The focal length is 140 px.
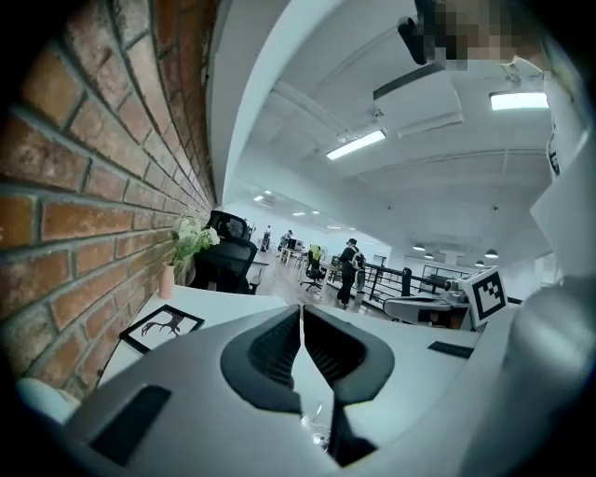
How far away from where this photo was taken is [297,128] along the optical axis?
2.036 meters

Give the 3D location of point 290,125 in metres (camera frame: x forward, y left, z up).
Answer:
(1.992, 0.149, 1.892)

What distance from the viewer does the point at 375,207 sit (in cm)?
406.5

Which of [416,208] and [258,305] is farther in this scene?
[416,208]

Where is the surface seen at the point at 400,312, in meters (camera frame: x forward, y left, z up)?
(0.168, -0.152, -0.112)

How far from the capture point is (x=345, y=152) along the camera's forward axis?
82.22 inches

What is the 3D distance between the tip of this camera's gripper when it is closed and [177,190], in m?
0.636

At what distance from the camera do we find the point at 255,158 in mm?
2565

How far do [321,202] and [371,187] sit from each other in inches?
59.37

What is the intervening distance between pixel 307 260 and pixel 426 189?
3475 millimetres

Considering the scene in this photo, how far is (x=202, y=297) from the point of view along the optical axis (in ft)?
1.590

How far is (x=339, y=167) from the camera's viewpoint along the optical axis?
10.089 feet

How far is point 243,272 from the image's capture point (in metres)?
0.963

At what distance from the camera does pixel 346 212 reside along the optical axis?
383.9cm

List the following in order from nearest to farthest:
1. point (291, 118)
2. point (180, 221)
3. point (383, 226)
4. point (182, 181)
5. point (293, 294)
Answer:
point (180, 221) → point (182, 181) → point (291, 118) → point (293, 294) → point (383, 226)

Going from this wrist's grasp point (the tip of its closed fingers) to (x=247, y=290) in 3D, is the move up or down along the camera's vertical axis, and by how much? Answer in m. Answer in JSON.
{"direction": "down", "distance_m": 0.427}

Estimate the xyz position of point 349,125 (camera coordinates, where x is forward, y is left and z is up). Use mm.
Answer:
(1649, -732, 1629)

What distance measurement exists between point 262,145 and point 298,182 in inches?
44.41

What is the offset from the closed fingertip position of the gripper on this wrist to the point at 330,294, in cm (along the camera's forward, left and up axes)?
(309.6, -74.1, -132.5)

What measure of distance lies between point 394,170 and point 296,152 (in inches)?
86.62

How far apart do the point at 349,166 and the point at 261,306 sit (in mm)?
3324

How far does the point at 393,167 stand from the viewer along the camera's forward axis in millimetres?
2475

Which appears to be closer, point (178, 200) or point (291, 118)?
point (178, 200)

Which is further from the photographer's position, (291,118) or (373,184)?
(373,184)

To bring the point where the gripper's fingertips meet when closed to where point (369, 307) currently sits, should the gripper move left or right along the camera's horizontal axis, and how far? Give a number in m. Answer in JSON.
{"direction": "right", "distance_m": 1.573}

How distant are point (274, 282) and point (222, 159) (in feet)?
9.397

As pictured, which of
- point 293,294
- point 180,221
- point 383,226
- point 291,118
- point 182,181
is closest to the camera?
point 180,221
